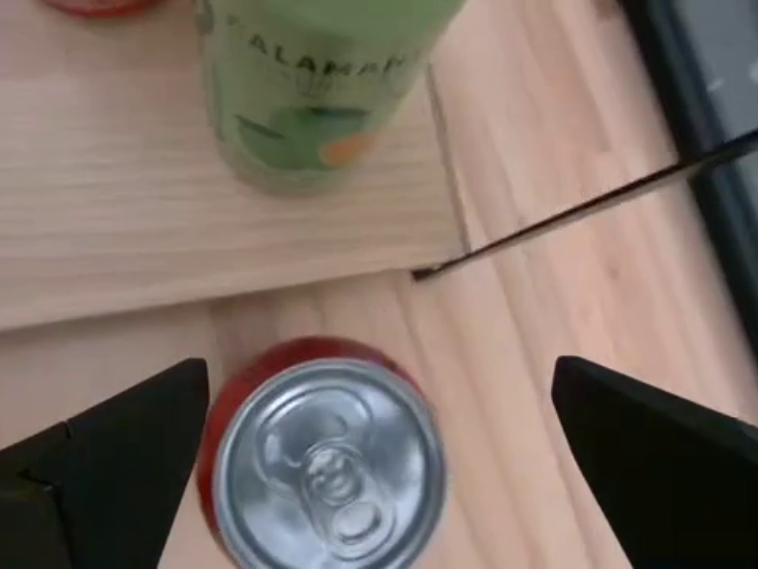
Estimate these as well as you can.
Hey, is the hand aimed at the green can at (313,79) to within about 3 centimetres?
Nope
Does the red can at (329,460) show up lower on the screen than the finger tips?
Yep.
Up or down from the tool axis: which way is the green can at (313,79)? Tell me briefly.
Shift up.
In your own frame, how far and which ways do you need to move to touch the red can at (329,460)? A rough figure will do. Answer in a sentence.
In gripper coordinates, the offset from the fingertips to the red can at (329,460) is 1 centimetre left, 2 centimetres down and 0 centimetres back.
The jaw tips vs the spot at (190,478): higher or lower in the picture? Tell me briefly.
The jaw tips are higher in the picture.
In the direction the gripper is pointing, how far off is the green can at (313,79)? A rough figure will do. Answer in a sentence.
The remaining forward travel before the fingers are even with the green can at (313,79) is 3 centimetres.
